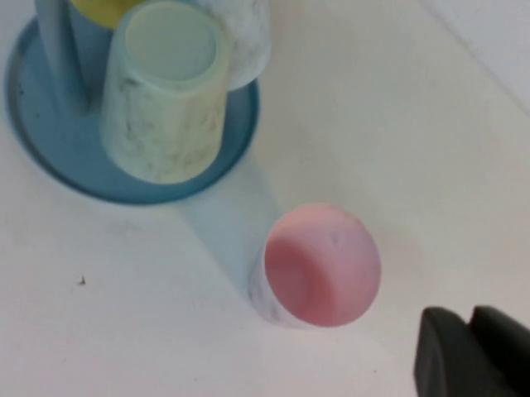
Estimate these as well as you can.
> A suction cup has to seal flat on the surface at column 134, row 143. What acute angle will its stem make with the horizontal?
11 deg
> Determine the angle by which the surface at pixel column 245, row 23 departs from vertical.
24 deg
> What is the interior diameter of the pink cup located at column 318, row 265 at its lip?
7 centimeters
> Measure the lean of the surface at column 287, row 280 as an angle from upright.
79 deg
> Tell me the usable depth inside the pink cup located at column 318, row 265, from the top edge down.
8 centimeters
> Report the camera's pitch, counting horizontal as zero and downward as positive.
66 deg
